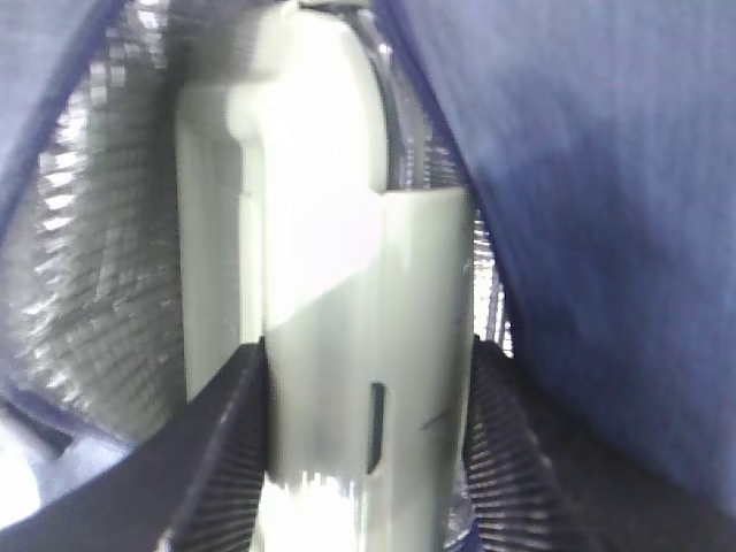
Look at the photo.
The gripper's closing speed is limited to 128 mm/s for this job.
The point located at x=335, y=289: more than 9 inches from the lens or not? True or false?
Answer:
False.
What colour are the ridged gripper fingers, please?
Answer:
Dark grey or black
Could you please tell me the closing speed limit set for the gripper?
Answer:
128 mm/s
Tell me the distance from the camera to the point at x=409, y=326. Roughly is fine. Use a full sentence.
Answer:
The estimated depth of the point at x=409, y=326 from the camera is 4 inches.
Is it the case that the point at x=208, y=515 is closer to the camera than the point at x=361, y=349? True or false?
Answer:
True.
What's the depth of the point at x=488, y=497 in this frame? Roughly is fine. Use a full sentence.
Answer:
The point at x=488, y=497 is at a depth of 4 inches.
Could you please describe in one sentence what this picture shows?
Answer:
A gripper with two dark, ridged fingers is at a pale, smooth plastic-looking object inside an open blue fabric bag with a shiny silver lining.
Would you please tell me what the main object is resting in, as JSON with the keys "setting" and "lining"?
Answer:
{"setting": "open fabric bag", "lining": "shiny silver"}
